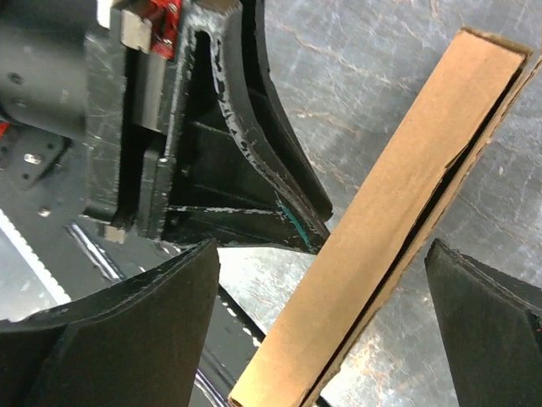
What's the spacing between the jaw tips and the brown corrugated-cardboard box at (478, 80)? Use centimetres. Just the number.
9.3
